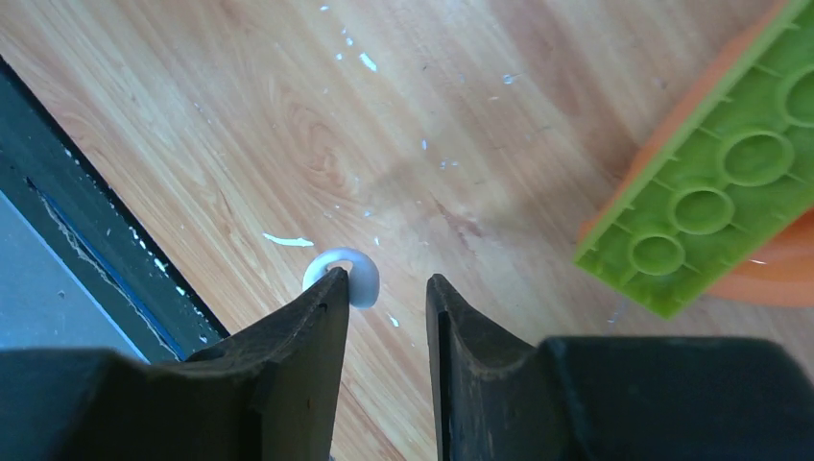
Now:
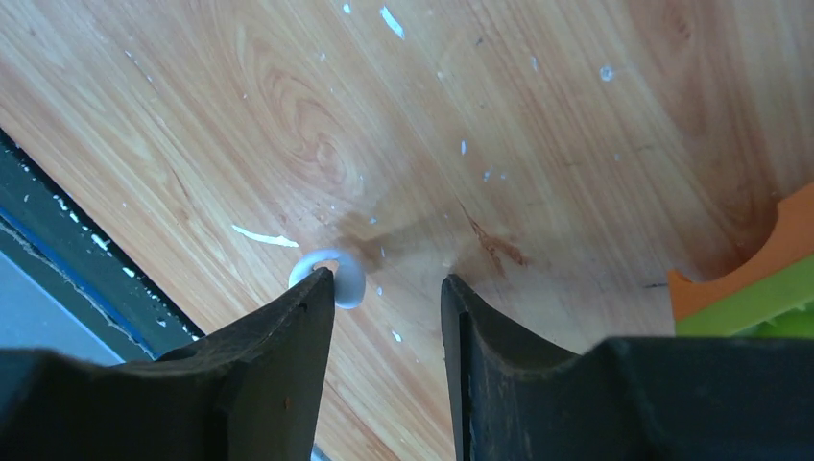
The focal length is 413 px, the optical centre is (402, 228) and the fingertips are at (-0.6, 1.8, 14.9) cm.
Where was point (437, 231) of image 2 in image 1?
[414, 216]
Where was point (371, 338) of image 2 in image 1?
[373, 326]
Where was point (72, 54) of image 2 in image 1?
[158, 110]
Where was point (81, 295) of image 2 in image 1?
[140, 317]
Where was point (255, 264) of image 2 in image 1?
[280, 266]
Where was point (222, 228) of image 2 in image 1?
[255, 237]
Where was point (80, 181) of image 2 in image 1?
[151, 210]
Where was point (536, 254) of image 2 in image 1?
[488, 225]
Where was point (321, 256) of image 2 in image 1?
[335, 256]
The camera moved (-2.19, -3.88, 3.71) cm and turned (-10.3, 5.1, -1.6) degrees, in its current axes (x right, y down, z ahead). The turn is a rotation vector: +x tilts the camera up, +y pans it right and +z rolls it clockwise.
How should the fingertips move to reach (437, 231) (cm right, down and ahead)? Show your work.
In image 1: (414, 216)
Lens distortion: small
Without the rotation = (414, 216) rotated by (10.3, -5.1, 1.6) degrees = (378, 140)
Disparity in y = 140 − 231 = -91 px
Pixels from centre = 140 − 228 = -88 px
Depth = (focal length × move down − pixels from centre × move ahead) / disparity = (413 × (-3.88) − (-88) × 3.71) / (-91) = (-1602.44 − (-326.48)) / (-91) = -1275.96 / (-91) = 14.0 cm
Right of the camera = (x − centre x) × depth / focal length = (437 − 402) × 14.0 / 413 = 1.2 cm
Down from the camera = (y − centre y) × depth / focal length = (231 − 228) × 14.0 / 413 = 0.1 cm
Offset = (right, down, depth) − fingertips = (1.2, 0.1, 14.0) − (-0.6, 1.8, 14.9) = (1.8, -1.7, -0.9) cm
Between the fingers? maybe
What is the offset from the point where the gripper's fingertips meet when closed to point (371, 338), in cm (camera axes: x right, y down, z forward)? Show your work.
In image 1: (373, 326)
Lens distortion: small
Without the rotation = (373, 326) rotated by (10.3, -5.1, 1.6) degrees = (335, 249)
Disparity in y = 249 − 338 = -89 px
Pixels from centre = 249 − 228 = 21 px
Depth = (focal length × move down − pixels from centre × move ahead) / disparity = (413 × (-3.88) − 21 × 3.71) / (-89) = (-1602.44 − 77.91) / (-89) = -1680.35 / (-89) = 18.9 cm
Right of the camera = (x − centre x) × depth / focal length = (371 − 402) × 18.9 / 413 = -1.4 cm
Down from the camera = (y − centre y) × depth / focal length = (338 − 228) × 18.9 / 413 = 5.0 cm
Offset = (right, down, depth) − fingertips = (-1.4, 5.0, 18.9) − (-0.6, 1.8, 14.9) = (-0.8, 3.2, 4.0) cm
Between the fingers? no
